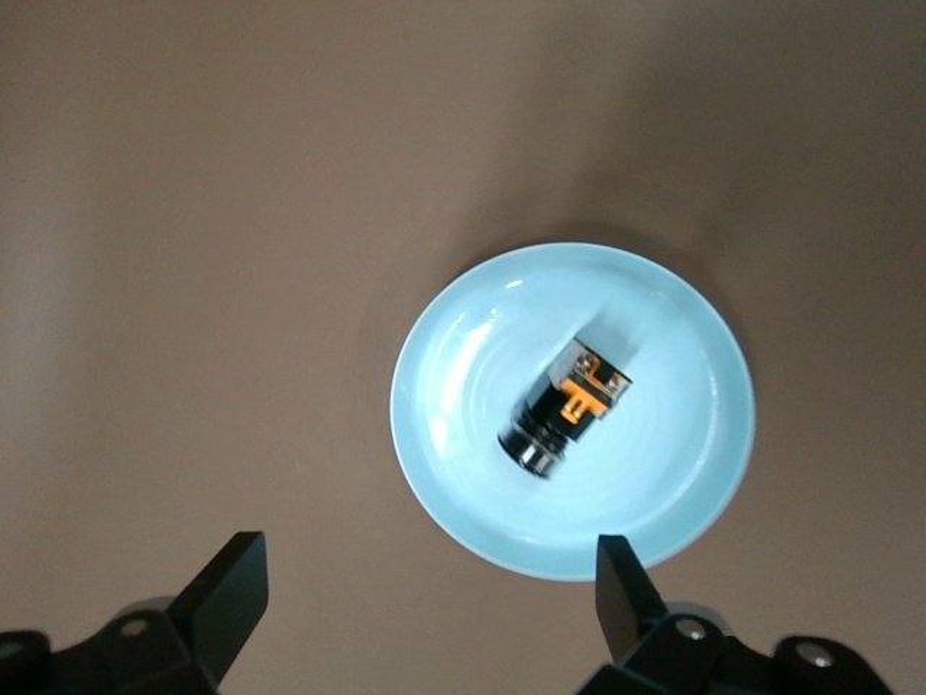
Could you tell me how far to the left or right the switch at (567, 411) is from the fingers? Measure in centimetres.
right by 5.7 centimetres
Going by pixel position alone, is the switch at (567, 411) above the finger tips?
yes
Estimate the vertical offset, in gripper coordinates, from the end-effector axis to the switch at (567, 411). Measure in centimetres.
up by 2.7 centimetres
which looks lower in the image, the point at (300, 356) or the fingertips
the fingertips
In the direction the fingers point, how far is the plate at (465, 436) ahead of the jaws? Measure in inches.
about 5.8 inches
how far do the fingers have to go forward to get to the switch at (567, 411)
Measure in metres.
about 0.099 metres
